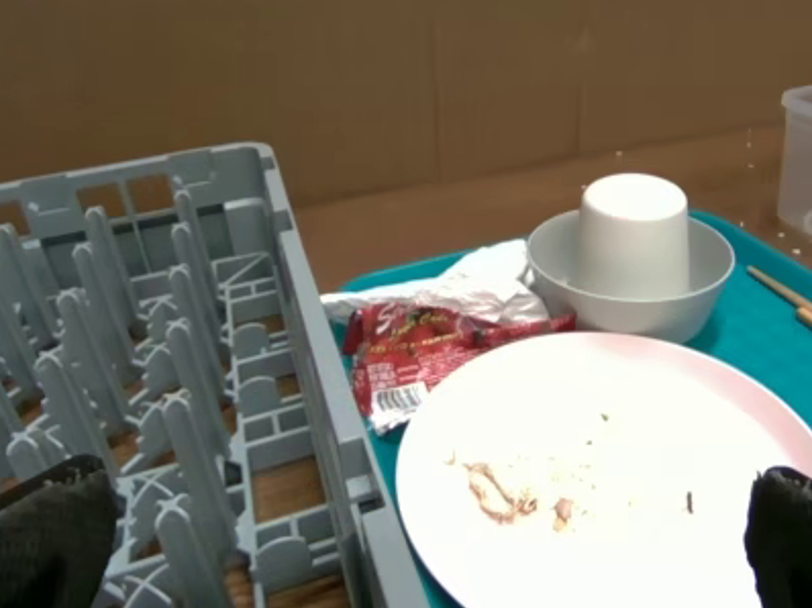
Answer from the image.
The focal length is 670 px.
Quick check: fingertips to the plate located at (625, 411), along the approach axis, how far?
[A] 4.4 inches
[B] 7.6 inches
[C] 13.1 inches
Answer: [B] 7.6 inches
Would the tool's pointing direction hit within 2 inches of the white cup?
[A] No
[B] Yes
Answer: [A] No
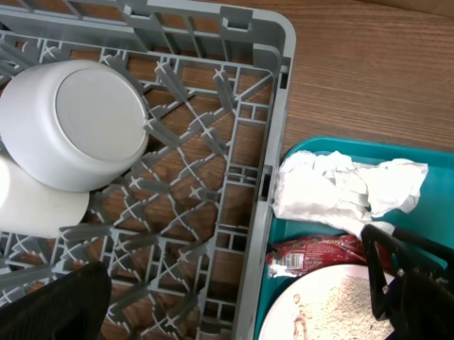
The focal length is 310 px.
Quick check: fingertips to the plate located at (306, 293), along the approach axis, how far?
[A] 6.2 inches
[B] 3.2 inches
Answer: [A] 6.2 inches
